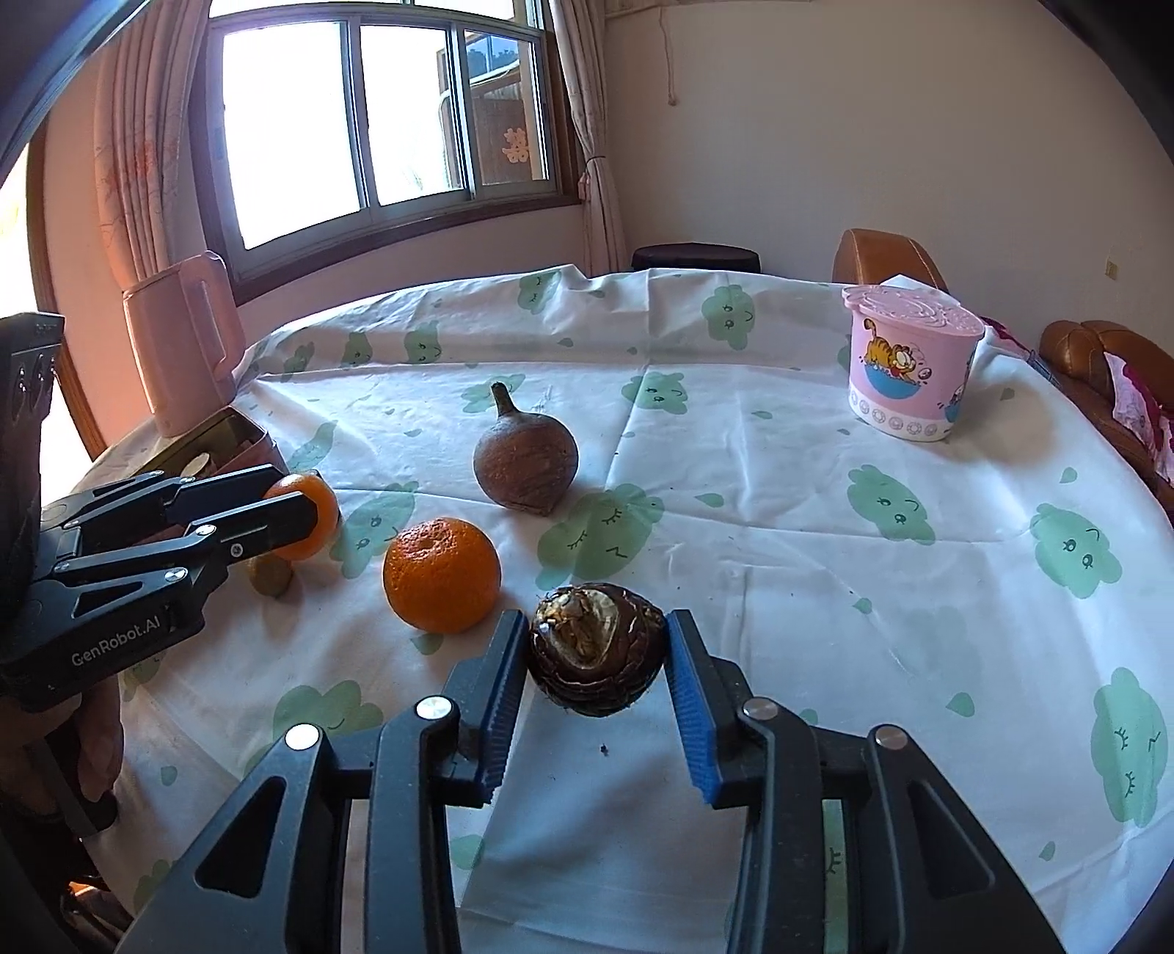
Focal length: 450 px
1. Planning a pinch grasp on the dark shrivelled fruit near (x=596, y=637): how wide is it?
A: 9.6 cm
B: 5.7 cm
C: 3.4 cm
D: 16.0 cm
C: 3.4 cm
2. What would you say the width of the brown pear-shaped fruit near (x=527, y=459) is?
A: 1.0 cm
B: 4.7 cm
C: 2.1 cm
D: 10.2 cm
B: 4.7 cm
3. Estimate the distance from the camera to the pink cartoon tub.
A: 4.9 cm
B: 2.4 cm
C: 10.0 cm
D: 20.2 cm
D: 20.2 cm
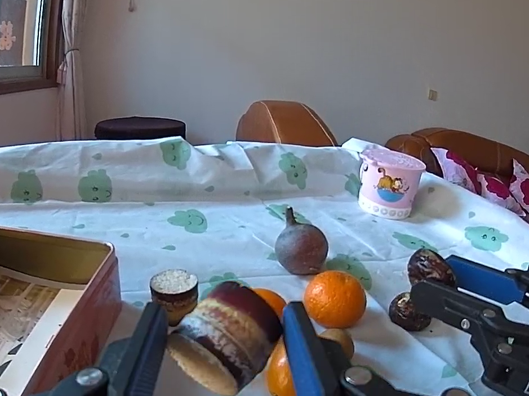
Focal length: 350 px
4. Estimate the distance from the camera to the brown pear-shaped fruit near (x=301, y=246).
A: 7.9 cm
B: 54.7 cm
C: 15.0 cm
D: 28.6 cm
D: 28.6 cm
